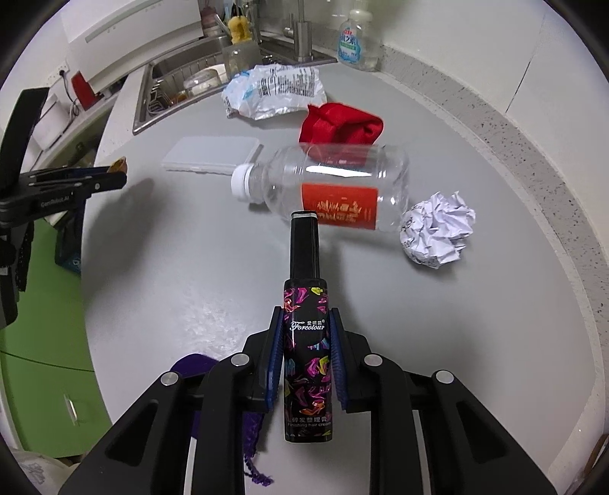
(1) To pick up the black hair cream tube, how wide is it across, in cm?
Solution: about 2.1 cm
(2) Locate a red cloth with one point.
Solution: x=341, y=126
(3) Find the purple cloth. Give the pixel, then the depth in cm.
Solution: x=194, y=362, 13.7 cm
